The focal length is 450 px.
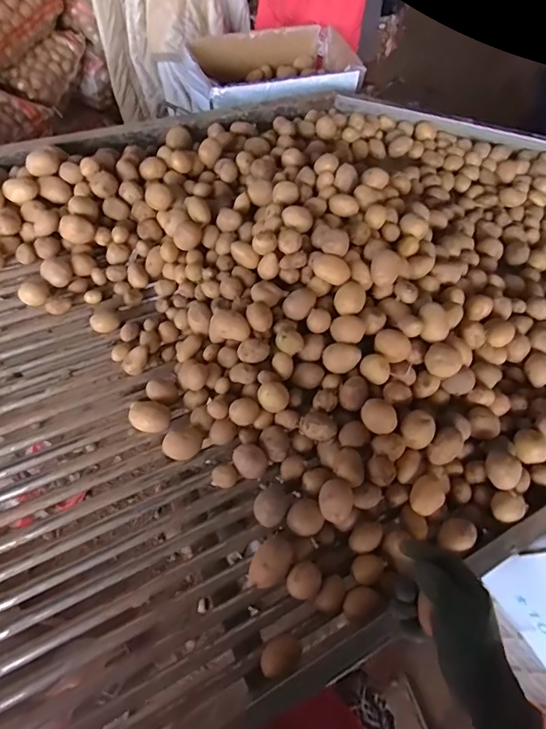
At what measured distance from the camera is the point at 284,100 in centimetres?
103.3

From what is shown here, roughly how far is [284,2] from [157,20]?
0.431 m

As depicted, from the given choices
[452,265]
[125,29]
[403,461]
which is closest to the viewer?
[403,461]

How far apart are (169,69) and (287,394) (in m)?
1.443

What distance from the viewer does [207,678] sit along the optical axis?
0.498 m

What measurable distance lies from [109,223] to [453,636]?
0.781 m

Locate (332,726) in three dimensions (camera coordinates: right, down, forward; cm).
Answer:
(7.8, 47.1, 58.4)

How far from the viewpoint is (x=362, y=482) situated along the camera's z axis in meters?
0.564

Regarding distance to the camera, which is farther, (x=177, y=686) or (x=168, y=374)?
(x=168, y=374)

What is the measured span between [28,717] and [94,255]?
0.637 metres

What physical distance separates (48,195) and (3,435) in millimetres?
422

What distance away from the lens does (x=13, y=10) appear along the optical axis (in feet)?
4.074

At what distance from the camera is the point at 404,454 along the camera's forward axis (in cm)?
59.6

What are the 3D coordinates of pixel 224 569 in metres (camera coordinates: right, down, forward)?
(-0.061, 0.254, 0.555)

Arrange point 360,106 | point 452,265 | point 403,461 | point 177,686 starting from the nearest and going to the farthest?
1. point 177,686
2. point 403,461
3. point 452,265
4. point 360,106

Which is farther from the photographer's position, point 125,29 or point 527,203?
point 125,29

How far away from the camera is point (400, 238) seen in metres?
0.719

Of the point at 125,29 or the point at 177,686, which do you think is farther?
the point at 125,29

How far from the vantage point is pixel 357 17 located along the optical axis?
47.70 inches

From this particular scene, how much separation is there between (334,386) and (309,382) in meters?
0.036

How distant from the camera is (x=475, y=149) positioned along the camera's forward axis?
100.9 cm

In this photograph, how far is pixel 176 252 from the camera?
738mm

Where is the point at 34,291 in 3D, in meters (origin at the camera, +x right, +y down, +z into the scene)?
(-0.376, -0.115, 0.708)
